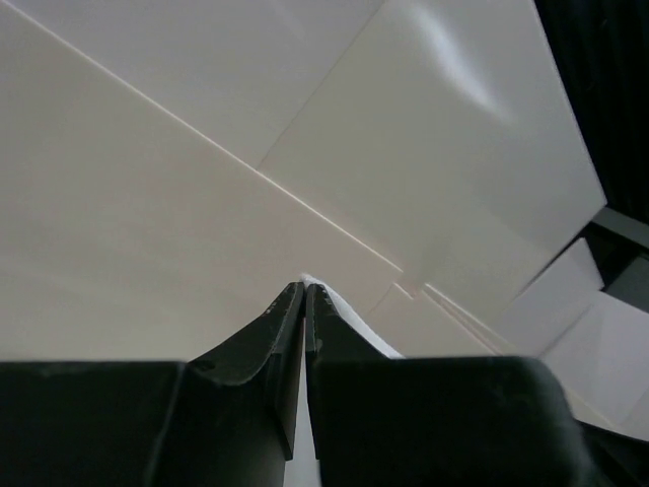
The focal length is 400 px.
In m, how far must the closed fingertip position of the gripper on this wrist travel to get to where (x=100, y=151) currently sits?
0.561

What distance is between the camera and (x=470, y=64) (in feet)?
2.435

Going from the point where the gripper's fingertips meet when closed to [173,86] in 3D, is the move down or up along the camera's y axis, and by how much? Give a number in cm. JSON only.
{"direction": "up", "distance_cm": 26.4}

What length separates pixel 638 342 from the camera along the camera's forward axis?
46.04 inches

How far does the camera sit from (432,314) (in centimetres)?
98.8

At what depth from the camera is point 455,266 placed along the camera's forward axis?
1.074 m

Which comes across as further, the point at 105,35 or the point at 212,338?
the point at 212,338

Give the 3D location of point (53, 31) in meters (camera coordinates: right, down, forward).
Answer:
(-0.334, -0.275, 0.496)

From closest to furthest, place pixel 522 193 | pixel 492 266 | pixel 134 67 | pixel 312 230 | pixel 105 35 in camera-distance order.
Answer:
pixel 105 35
pixel 134 67
pixel 312 230
pixel 522 193
pixel 492 266

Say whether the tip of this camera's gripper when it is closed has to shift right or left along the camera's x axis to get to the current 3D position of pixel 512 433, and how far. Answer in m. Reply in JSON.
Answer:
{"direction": "right", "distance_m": 0.020}

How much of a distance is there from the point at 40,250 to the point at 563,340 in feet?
4.816

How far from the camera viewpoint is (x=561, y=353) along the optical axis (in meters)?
1.288

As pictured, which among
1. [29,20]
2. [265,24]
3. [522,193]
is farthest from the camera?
[522,193]

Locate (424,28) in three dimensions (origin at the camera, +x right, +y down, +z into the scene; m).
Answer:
(0.187, -0.384, 0.683)

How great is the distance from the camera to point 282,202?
2.552 feet

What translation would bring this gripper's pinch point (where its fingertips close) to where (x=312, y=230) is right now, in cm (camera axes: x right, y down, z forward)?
(-0.4, -5.6, 69.9)

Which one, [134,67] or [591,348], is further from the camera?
[591,348]

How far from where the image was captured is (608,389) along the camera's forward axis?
116.5 centimetres

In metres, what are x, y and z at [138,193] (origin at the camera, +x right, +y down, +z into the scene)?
(-0.291, -0.091, 0.641)

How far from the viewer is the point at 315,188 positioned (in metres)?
0.813

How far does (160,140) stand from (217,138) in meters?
0.095

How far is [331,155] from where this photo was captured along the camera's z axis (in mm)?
787

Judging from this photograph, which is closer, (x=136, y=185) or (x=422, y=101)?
(x=136, y=185)

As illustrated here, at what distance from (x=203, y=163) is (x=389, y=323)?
0.645 meters

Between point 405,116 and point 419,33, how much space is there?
0.144 m

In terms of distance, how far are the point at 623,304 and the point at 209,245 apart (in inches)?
50.74
